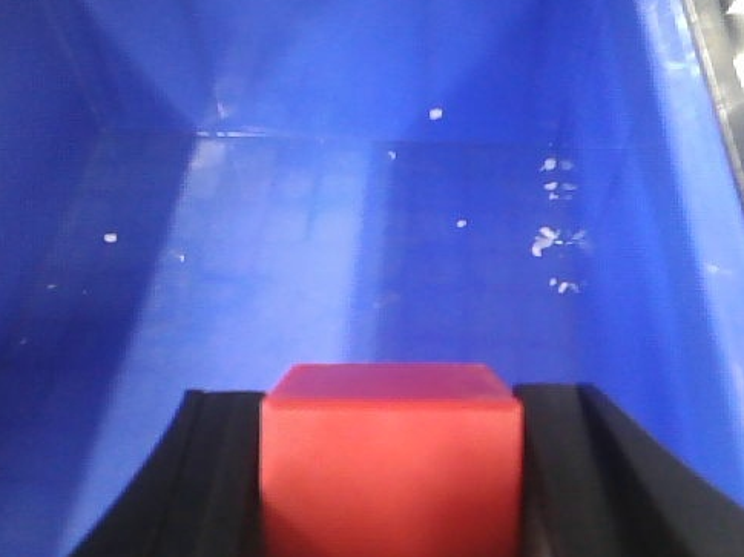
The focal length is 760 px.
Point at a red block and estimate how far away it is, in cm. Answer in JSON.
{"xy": [390, 473], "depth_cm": 9.4}
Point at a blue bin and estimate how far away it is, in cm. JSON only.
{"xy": [229, 137], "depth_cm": 51.4}
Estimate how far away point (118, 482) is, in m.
0.37
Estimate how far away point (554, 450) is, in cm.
9.5
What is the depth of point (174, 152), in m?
0.51
